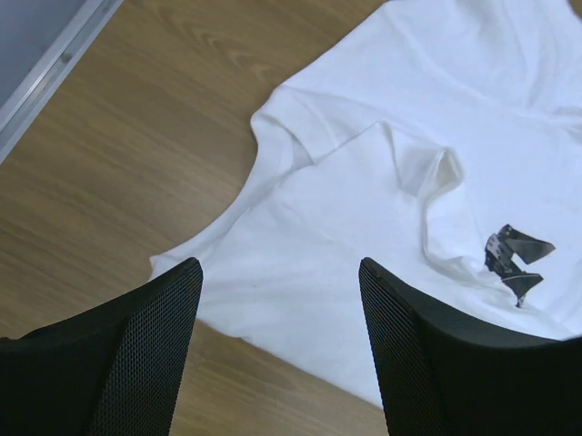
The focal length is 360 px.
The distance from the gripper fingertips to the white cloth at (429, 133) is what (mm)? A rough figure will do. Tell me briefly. About 228 millimeters straight-line.
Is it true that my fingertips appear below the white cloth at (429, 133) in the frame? Yes.
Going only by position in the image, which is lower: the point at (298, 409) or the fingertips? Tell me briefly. In the image, the point at (298, 409) appears lower than the fingertips.
